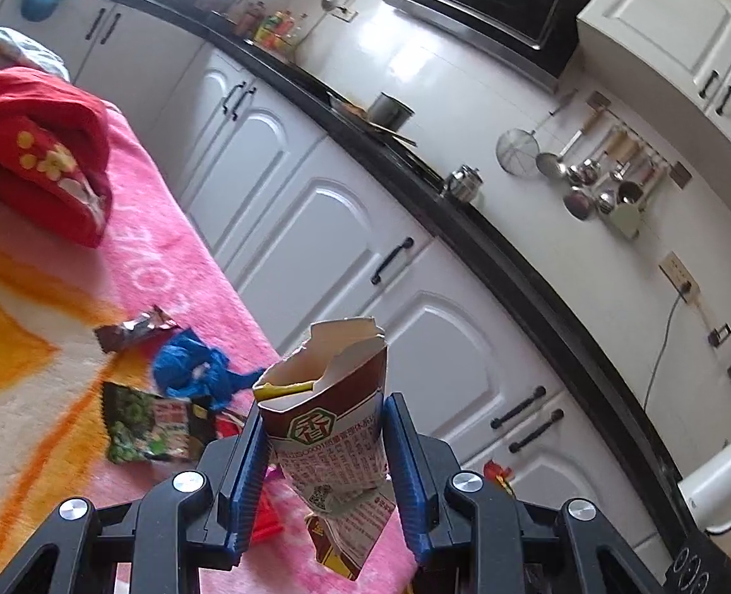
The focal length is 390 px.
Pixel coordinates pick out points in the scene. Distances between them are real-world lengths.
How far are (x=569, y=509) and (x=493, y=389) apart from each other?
2.290ft

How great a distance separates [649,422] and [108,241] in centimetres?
140.5

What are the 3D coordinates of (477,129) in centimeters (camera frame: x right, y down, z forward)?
(41.9, -61.2, 128.9)

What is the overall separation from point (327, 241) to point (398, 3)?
1295mm

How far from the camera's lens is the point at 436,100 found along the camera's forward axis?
4.484 feet

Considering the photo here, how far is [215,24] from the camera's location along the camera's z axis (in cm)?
130.6

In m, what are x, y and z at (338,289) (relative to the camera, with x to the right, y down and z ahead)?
(-0.064, -0.018, 0.904)

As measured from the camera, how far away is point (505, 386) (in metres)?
0.707

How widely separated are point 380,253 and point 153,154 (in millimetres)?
1154

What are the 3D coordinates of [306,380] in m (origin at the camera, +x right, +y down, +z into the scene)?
(-0.015, 0.022, 0.099)

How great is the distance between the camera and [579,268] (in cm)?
112.9

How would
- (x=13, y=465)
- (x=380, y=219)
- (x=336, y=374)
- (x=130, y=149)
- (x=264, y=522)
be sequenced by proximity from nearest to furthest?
1. (x=336, y=374)
2. (x=13, y=465)
3. (x=264, y=522)
4. (x=130, y=149)
5. (x=380, y=219)

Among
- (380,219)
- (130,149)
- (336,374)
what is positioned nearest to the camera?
(336,374)

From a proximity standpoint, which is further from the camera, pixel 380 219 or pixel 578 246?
pixel 578 246

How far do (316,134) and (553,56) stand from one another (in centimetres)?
87.3

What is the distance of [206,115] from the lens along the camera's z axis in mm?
1188

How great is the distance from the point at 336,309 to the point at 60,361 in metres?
0.718

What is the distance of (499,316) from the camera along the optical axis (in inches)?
28.27

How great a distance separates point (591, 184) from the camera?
3.574 ft

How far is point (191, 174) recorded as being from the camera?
1219 mm

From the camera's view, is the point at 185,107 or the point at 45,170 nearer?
the point at 45,170

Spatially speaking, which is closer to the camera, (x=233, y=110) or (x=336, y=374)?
(x=336, y=374)

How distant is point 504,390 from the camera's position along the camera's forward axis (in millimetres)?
707
